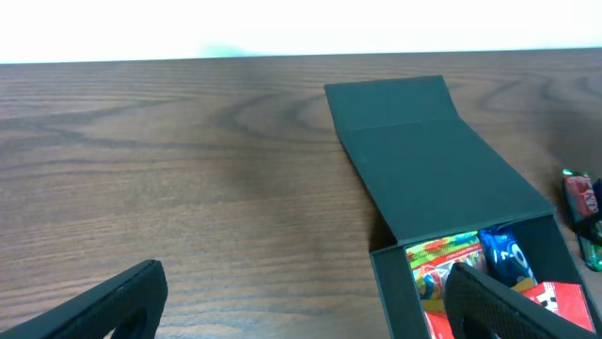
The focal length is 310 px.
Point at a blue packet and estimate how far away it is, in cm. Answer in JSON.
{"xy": [506, 260], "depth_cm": 35.4}
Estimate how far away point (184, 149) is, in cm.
37.8
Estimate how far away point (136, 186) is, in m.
0.352
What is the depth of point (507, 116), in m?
0.487
